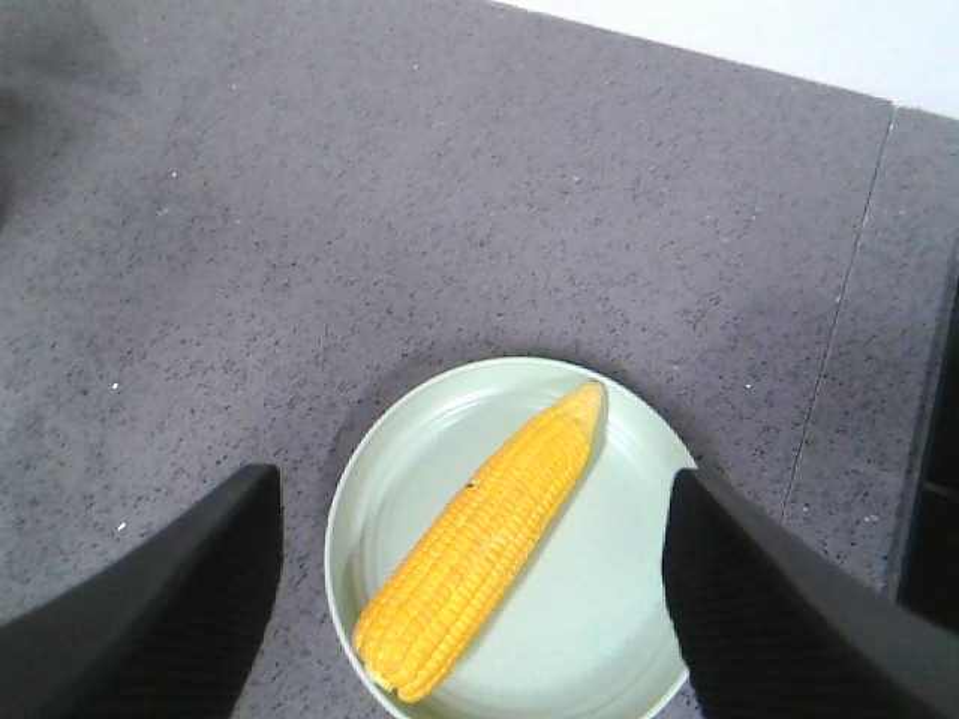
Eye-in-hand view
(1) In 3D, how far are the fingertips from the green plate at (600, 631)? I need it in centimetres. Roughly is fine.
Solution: 27 centimetres away.
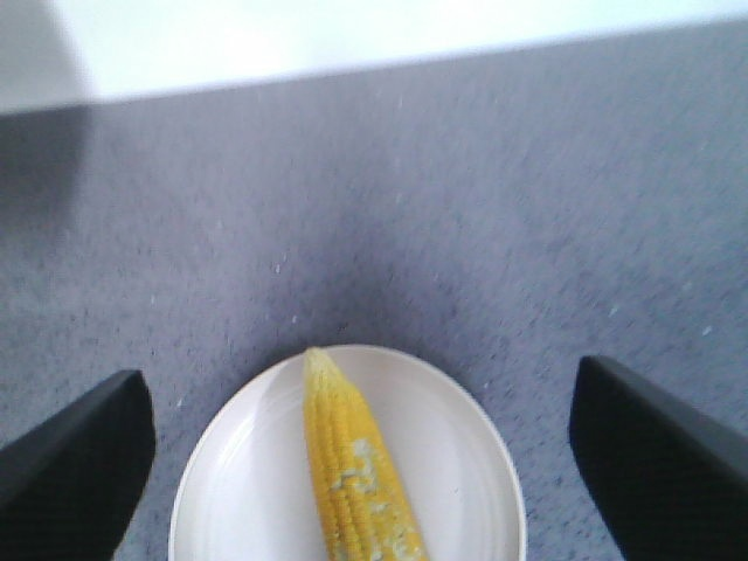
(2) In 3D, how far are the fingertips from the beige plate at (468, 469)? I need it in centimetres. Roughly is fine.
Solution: 26 centimetres away.
